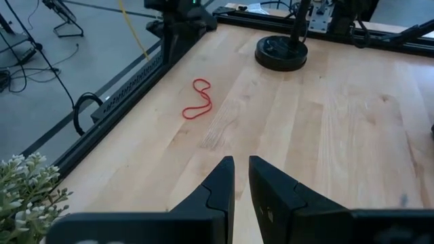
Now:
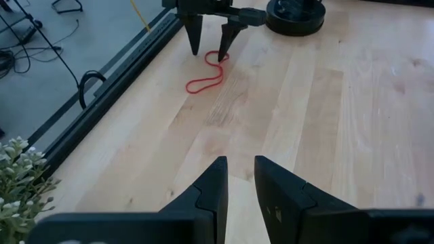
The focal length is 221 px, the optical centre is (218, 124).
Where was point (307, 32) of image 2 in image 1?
[292, 68]
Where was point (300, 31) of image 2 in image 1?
[286, 67]
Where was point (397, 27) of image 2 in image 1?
[369, 67]
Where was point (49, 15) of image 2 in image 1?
[50, 39]
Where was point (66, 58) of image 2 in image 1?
[63, 79]
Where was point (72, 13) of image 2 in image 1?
[73, 38]
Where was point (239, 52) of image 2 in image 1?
[231, 83]
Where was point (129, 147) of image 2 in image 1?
[127, 166]
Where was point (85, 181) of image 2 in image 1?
[84, 197]
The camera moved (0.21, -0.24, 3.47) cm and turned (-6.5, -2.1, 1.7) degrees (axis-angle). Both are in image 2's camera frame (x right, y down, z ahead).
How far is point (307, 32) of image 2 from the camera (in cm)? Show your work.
Same point in image 1: (292, 68)
Lens distortion: small
Without the rotation = (292, 68) rotated by (6.5, 2.1, -1.7) degrees = (302, 37)
Disparity in x = 302 - 307 = -5 px, too small to triangulate
Depth by eye: about 44.6 cm
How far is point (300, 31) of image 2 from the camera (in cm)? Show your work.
Same point in image 1: (286, 67)
Lens distortion: small
Without the rotation = (286, 67) rotated by (6.5, 2.1, -1.7) degrees = (296, 36)
Disparity in y = 36 - 31 = 5 px, too small to triangulate
Depth by eye: about 44.3 cm
